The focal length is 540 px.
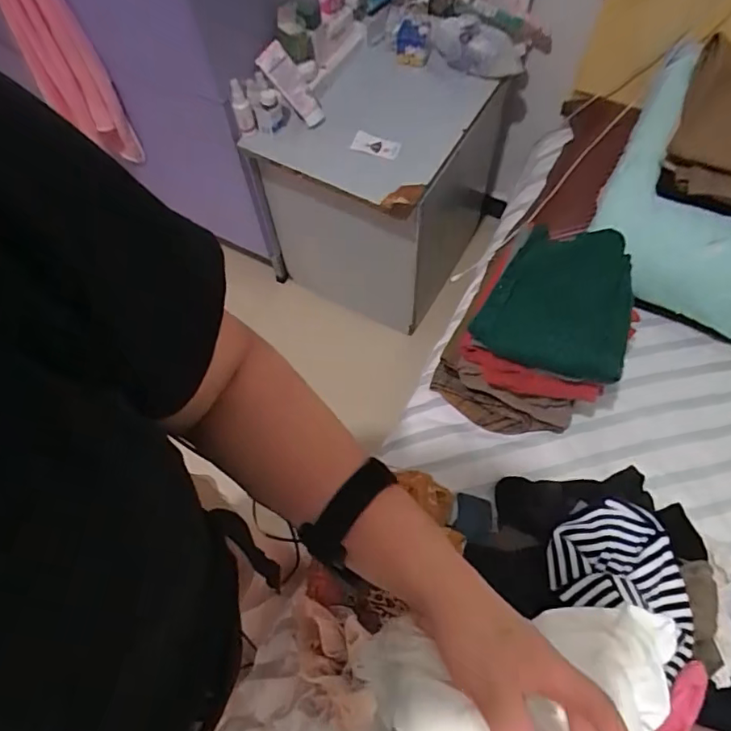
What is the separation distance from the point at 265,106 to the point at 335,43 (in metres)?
0.165

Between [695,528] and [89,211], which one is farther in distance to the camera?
[695,528]

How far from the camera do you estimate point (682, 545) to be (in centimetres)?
81.2

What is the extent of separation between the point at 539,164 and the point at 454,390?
53.5 centimetres

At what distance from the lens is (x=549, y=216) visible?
3.458 ft

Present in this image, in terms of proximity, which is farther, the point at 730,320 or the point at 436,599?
the point at 730,320

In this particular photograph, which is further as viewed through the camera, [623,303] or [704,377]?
[704,377]

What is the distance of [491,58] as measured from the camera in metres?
1.141

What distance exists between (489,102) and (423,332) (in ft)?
1.893

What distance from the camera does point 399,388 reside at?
5.122 ft

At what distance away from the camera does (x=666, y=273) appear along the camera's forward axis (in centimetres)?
89.2

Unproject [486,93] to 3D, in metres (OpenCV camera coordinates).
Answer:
(0.264, -0.595, 1.182)

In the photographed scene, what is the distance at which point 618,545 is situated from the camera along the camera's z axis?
0.734 m

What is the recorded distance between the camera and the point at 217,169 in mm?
1193

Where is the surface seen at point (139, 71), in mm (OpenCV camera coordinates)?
(-426, -556, 1020)

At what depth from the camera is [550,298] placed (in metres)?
0.750

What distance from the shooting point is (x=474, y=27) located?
3.342ft

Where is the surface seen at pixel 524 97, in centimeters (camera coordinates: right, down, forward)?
(36.8, -62.3, 125.3)

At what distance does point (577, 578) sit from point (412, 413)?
1.192ft

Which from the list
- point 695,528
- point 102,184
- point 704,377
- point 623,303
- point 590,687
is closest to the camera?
point 102,184

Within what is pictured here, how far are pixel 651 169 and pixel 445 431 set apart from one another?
0.533m

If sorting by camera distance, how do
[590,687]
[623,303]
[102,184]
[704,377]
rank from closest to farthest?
[102,184]
[590,687]
[623,303]
[704,377]

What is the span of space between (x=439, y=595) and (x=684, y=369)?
2.616ft
